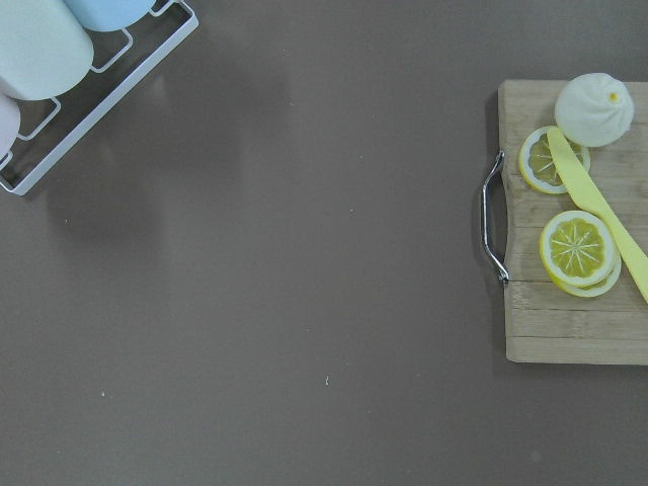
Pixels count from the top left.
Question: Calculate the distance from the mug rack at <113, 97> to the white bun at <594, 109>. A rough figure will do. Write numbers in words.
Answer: Sixteen inches

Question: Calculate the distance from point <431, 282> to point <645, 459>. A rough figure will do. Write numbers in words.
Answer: Nine inches

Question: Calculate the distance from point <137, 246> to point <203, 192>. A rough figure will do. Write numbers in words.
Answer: Three inches

